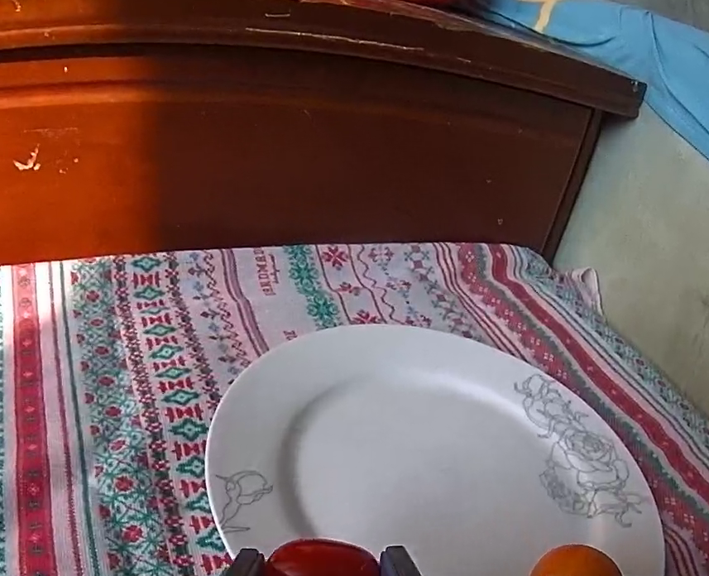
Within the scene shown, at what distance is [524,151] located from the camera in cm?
42.1

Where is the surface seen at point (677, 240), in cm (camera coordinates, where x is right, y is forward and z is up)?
(22.0, 38.5, 4.2)

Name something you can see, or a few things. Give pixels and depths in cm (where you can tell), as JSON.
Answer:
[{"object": "wooden nightstand", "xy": [245, 139], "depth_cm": 34.8}, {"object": "white plate", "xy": [435, 438], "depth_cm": 27.9}, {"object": "red oval fruit", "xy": [320, 574], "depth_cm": 13.2}, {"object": "orange fruit", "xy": [576, 571]}]

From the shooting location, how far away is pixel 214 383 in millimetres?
276

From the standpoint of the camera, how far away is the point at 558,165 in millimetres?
440

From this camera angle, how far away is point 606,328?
397 millimetres

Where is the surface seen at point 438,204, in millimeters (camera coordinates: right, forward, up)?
(57, 421, 58)

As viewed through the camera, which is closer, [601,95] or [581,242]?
[601,95]

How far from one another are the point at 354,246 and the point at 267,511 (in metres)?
0.218

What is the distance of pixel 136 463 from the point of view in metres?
0.229

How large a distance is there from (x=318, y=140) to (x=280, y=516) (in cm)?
22.8

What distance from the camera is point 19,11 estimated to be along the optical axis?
0.250m

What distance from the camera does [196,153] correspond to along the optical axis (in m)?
0.342

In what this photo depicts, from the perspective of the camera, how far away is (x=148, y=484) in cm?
22.2

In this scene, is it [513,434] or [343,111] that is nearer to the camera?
[513,434]

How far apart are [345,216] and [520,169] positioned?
0.440 feet

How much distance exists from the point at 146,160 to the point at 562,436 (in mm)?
269

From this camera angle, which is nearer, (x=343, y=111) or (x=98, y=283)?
(x=98, y=283)
